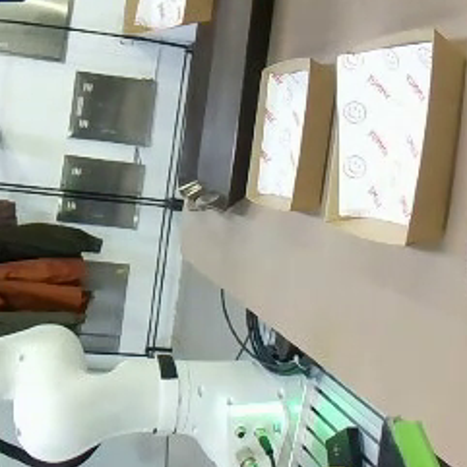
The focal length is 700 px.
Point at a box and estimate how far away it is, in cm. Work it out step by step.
Position in the image: (307, 148)
Edges: (282, 210), (302, 60)
Apparent size = √((302 − 282)² + (210 − 60)²) = 151 px
Physical size ≈ 14.8 cm
Depth = focal length × physical size ÷ apparent size = 700 × 14.8 ÷ 151 = 68.6 cm
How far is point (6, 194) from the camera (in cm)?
427.8
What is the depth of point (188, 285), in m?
4.31
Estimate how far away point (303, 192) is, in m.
0.64
